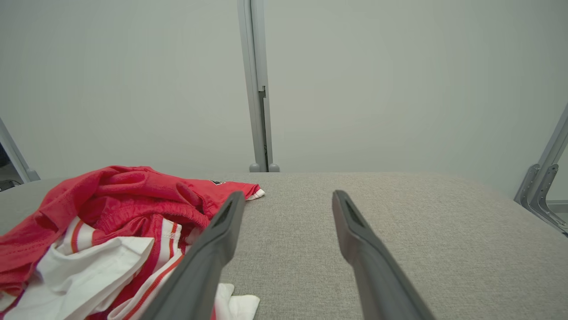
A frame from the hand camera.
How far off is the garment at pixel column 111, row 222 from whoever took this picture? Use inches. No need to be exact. 7 in
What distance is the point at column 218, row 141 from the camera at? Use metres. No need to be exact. 0.77 m
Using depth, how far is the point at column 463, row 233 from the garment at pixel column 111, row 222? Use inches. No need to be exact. 15 in
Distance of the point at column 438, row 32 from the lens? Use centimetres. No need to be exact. 58 cm
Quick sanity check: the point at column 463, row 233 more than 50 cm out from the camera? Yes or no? No
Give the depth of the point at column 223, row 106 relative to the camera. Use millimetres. 712 mm
